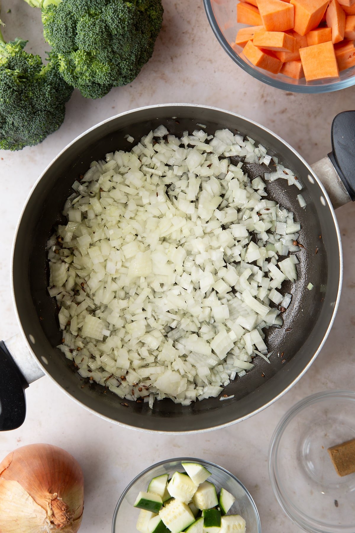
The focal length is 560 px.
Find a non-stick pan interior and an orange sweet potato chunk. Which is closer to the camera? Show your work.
Non-stick pan interior: pixel (282, 339), depth ~ 48.9 cm
Orange sweet potato chunk: pixel (274, 41), depth ~ 42.1 cm
Depths: 42.1 < 48.9
Closer: orange sweet potato chunk
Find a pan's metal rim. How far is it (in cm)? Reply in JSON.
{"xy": [335, 305], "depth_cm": 43.5}
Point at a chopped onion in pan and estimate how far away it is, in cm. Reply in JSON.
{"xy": [173, 265], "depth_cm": 46.8}
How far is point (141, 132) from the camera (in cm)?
47.6
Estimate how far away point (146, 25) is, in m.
0.44
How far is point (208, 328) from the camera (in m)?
0.47
